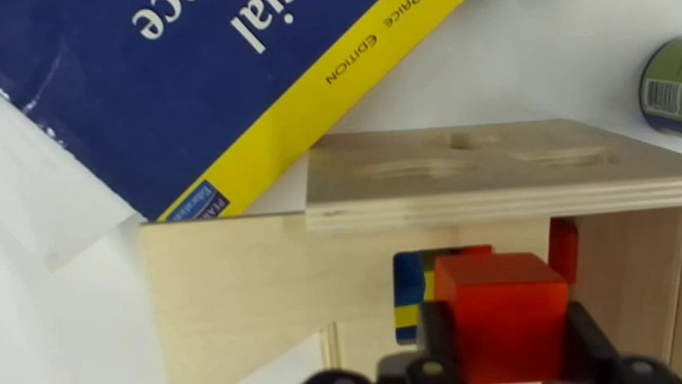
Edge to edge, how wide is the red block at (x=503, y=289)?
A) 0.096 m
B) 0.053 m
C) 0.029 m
C) 0.029 m
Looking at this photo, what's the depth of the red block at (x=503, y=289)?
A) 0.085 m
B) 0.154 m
B) 0.154 m
